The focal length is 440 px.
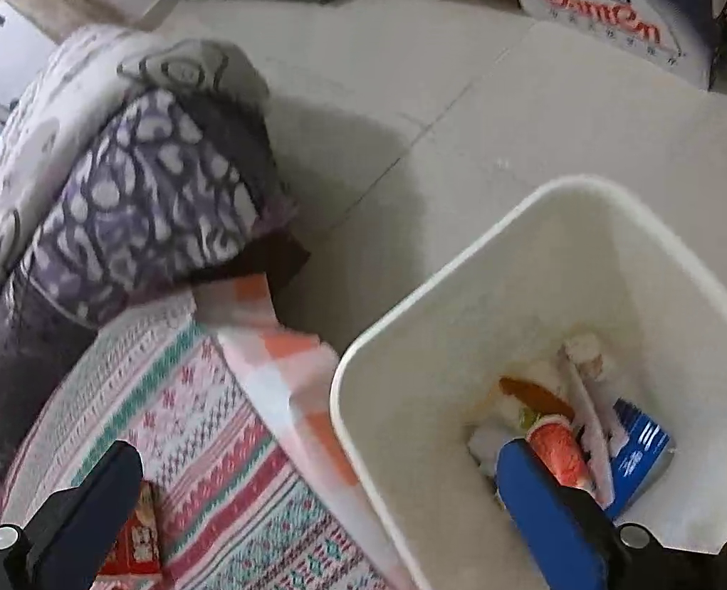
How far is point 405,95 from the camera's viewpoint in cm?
70.6

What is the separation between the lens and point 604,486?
32.3 cm

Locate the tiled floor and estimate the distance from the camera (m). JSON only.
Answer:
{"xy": [536, 109], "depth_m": 0.574}

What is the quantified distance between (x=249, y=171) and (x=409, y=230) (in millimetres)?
242

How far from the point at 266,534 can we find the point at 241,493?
3.6 cm

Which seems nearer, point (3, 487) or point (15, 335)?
point (15, 335)

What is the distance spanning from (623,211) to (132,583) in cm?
47.0

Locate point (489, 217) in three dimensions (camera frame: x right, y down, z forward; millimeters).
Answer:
(166, -103, 557)

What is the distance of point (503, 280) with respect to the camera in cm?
27.6

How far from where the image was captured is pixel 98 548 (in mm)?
71

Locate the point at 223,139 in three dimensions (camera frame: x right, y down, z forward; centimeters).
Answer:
(-15.5, -17.9, 46.1)

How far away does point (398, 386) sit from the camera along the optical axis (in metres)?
0.29

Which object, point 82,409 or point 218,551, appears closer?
point 218,551

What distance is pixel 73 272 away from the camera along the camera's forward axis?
0.42 meters

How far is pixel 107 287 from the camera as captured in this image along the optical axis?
448mm

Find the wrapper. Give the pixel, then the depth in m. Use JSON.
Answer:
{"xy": [137, 536], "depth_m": 0.271}

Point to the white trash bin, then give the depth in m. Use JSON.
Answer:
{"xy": [465, 586], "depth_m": 0.219}

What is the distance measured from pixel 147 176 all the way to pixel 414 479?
382 mm

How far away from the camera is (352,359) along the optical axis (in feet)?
0.87

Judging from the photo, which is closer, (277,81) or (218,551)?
(218,551)
